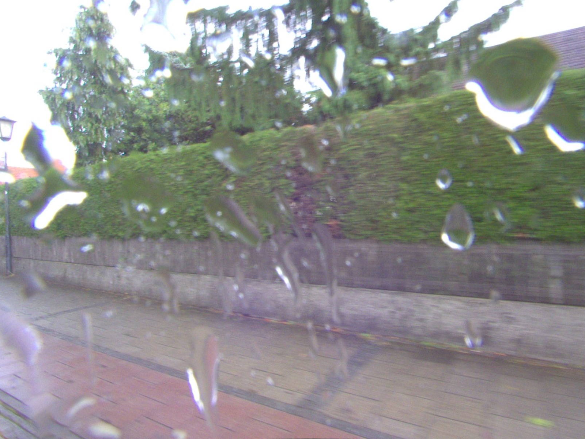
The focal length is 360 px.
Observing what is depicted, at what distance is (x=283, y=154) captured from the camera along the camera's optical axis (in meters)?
4.80

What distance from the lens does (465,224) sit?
3592 millimetres

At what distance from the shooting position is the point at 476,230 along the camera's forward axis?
11.6ft

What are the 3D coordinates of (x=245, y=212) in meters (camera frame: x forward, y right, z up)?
(5.15, -0.66, 0.10)

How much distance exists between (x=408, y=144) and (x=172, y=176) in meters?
3.98

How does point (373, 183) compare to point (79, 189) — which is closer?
point (373, 183)

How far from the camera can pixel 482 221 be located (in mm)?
3528

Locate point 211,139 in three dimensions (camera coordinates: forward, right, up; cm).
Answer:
(565, -125, 118)

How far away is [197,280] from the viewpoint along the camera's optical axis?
5797 millimetres

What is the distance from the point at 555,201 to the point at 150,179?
19.3ft

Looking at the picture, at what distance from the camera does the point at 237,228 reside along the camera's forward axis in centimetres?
528

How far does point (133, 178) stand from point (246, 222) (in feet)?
9.20

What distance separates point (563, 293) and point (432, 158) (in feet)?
5.71

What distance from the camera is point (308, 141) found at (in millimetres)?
4804

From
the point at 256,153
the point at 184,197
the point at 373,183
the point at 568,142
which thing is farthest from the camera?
the point at 184,197

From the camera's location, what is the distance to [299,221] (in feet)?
16.8

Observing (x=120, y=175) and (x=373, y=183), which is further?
(x=120, y=175)

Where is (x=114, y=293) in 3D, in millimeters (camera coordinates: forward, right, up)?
(6986, -3373, -1359)

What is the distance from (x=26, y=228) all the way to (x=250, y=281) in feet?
25.7

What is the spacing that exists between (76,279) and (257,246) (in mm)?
5237

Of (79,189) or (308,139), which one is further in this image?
(79,189)

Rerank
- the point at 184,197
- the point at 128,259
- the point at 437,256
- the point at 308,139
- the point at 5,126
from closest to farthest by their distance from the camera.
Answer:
the point at 437,256 < the point at 308,139 < the point at 184,197 < the point at 128,259 < the point at 5,126

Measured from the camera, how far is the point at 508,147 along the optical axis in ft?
11.1
